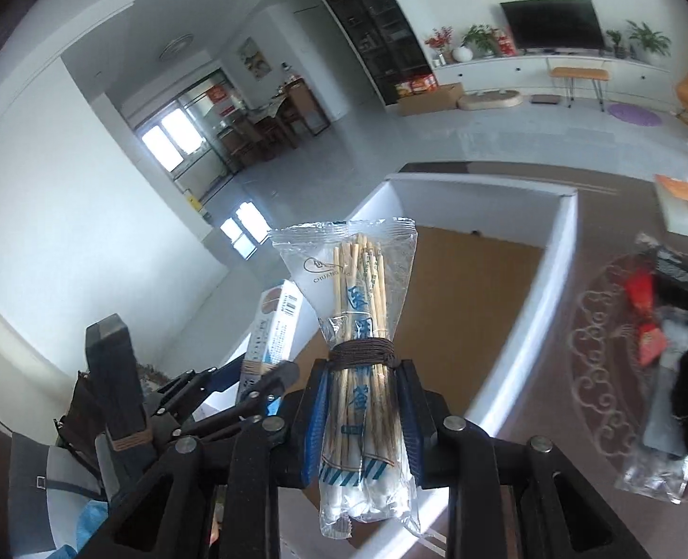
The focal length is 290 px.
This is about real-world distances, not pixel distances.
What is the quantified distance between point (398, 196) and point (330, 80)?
4.347 metres

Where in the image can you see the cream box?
[276,329]

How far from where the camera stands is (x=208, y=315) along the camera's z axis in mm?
2097

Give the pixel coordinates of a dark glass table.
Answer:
[545,394]

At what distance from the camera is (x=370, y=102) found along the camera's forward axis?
3.969 m

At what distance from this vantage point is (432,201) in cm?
39.4

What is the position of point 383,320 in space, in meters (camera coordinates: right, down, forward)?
(0.017, 0.018, 0.123)

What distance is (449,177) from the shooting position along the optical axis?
0.353 metres

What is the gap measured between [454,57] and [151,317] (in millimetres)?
3531

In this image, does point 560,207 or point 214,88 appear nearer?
point 560,207

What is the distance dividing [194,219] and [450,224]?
119.29 inches

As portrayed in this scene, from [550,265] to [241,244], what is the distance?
2.632 m

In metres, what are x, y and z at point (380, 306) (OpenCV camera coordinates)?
(0.016, 0.012, 0.126)

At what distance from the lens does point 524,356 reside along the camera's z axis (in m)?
0.215

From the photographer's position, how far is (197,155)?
4.232 meters

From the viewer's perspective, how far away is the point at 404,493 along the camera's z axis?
85 millimetres

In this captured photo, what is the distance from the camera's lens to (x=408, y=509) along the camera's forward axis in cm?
8.3

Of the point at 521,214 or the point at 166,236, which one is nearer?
the point at 521,214

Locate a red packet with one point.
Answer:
[645, 310]

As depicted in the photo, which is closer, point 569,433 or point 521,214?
point 569,433
